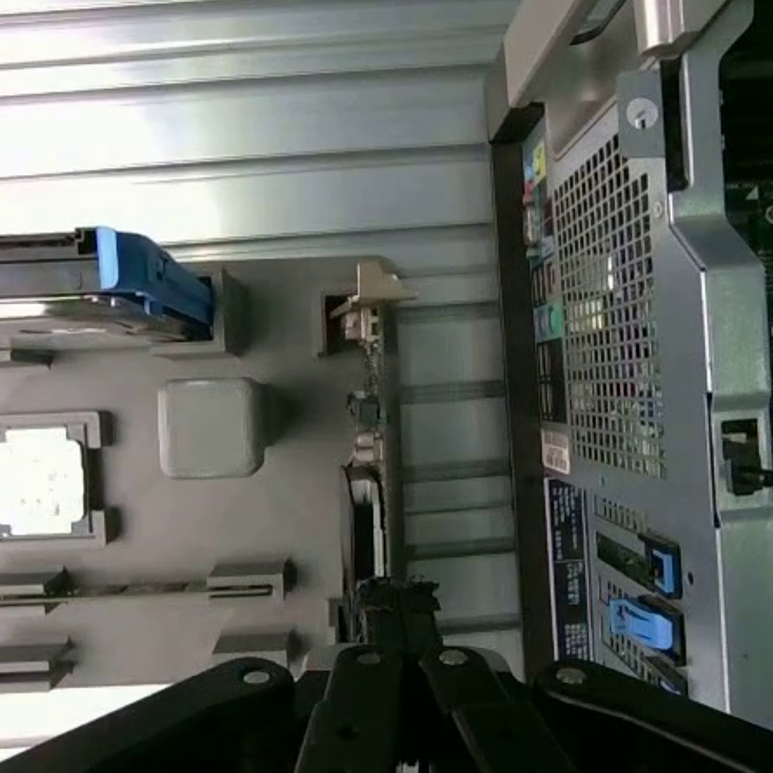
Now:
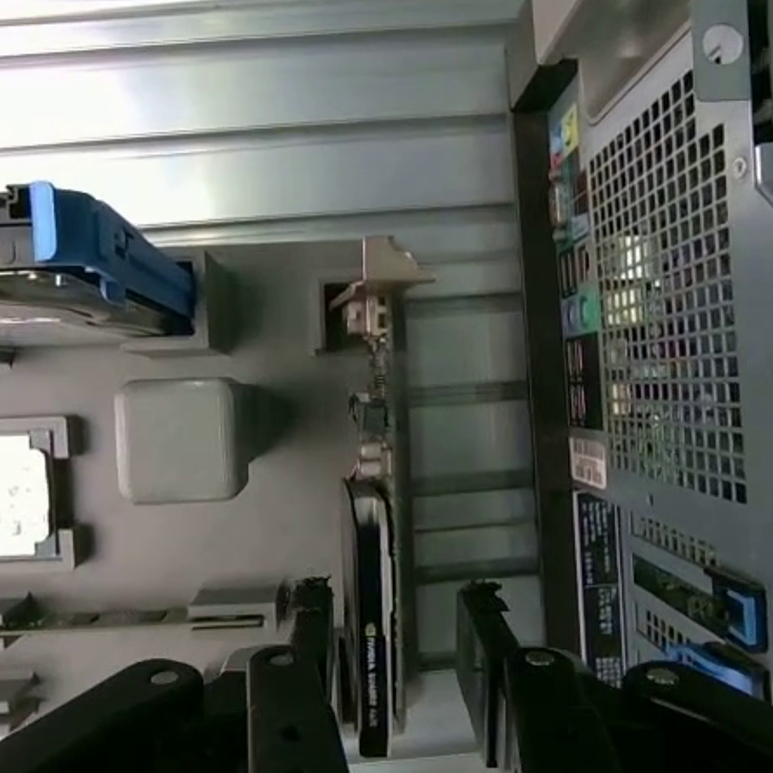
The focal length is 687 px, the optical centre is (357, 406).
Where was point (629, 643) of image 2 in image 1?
[594, 610]
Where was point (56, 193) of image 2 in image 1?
[117, 235]
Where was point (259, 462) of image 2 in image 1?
[270, 451]
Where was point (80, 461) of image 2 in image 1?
[110, 451]
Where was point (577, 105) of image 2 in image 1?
[544, 141]
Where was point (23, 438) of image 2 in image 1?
[60, 430]
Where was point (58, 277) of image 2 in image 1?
[113, 299]
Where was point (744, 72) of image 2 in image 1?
[659, 135]
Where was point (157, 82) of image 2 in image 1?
[177, 116]
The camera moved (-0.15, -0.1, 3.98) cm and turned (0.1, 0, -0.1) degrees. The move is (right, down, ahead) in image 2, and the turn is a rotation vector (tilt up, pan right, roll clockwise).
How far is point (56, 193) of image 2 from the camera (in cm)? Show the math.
In image 1: (117, 235)
Lens distortion: small
Corrected for the turn = (117, 235) rotated by (-0.1, 0, 0.1) degrees = (117, 236)
Disparity in x = 117 - 56 = 61 px
Pixels from centre = 117 - 357 = -240 px
Depth = (focal length * move right - pixels from centre * move ahead) / disparity = (687 * (-0.15) - (-240) * 3.98) / 61 = (-103.05 - (-955.2)) / 61 = 852.15 / 61 = 14.0 cm
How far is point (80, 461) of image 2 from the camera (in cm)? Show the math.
In image 1: (110, 451)
Lens distortion: small
Corrected for the turn = (110, 451) rotated by (-0.1, 0, 0.1) degrees = (110, 452)
Disparity in x = 110 - 80 = 30 px
Pixels from centre = 110 - 357 = -247 px
Depth = (focal length * move right - pixels from centre * move ahead) / disparity = (687 * (-0.15) - (-247) * 3.98) / 30 = (-103.05 - (-983.06)) / 30 = 880.01 / 30 = 29.3 cm
